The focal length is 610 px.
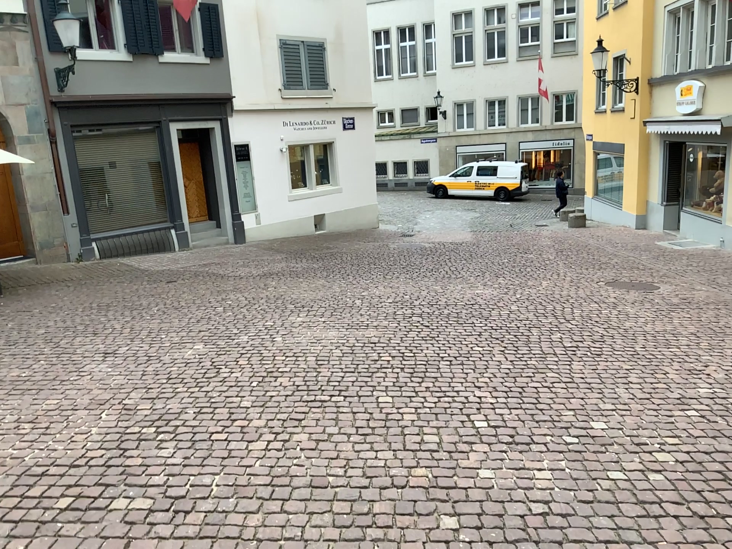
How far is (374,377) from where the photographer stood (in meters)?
4.85

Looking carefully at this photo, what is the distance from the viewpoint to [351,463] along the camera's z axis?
3.30m

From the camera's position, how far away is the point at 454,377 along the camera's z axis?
4.88 m

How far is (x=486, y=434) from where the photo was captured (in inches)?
145

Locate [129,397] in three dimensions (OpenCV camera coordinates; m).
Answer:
(-1.65, 0.88, 4.35)

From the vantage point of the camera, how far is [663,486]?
3.05m

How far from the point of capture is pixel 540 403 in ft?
13.9

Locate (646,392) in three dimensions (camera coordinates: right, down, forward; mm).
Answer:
(2103, 859, 4473)

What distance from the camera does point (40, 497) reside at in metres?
2.90

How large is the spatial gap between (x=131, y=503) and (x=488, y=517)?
65.6 inches

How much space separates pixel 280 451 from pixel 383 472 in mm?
620

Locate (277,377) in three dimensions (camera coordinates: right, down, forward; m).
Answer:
(-0.65, 0.81, 4.83)

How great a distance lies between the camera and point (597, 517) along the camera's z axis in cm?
277

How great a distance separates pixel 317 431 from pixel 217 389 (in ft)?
3.78

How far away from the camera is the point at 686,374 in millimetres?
4848

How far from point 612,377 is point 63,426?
3.99m
